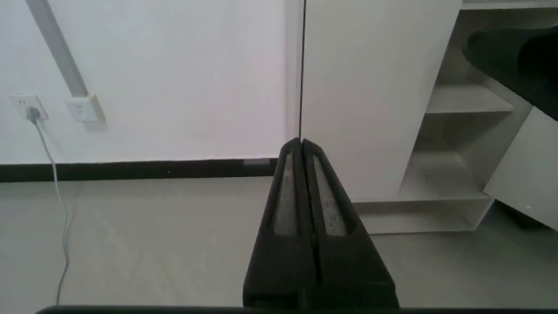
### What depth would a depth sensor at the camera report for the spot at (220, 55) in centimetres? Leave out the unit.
67.6

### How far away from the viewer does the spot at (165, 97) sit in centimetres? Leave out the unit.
72.7

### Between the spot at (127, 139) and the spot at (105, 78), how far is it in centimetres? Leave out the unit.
17.2

